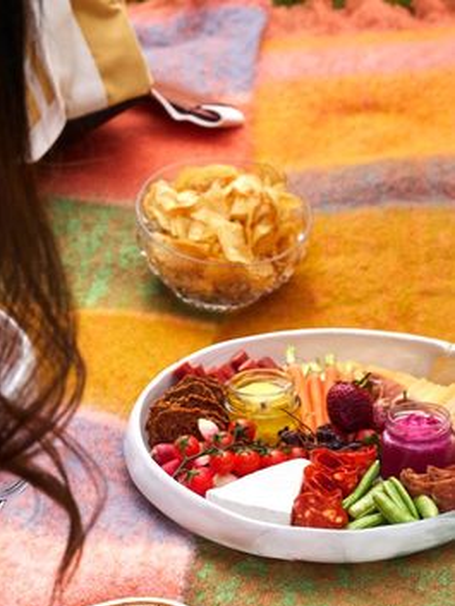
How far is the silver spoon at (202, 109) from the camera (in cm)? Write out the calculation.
Edge pixels: (151, 100), (244, 121)
True size across the line of sight ~ 10.5 cm
Apparent size = sqrt((244 - 151)**2 + (121 - 100)**2) = 95 px
Focal length ~ 2710 px
Depth = focal length * true size / apparent size = 2710 * 10.5 / 95 = 299.5 cm
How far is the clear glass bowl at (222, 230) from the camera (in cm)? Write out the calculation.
Edge pixels: (138, 235), (307, 235)
True size across the line of sight ~ 16.5 cm
Apparent size = 307 - 138 = 169 px
Depth = focal length * true size / apparent size = 2710 * 16.5 / 169 = 264.6 cm
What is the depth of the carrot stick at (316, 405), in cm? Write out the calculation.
Edge pixels: (314, 372), (314, 431)
True size across the line of sight ~ 5.5 cm
Apparent size = 431 - 372 = 59 px
Depth = focal length * true size / apparent size = 2710 * 5.5 / 59 = 252.6 cm
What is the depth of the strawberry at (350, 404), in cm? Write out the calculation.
Edge pixels: (350, 380), (350, 435)
True size across the line of sight ~ 4.9 cm
Apparent size = 435 - 380 = 55 px
Depth = focal length * true size / apparent size = 2710 * 4.9 / 55 = 241.4 cm
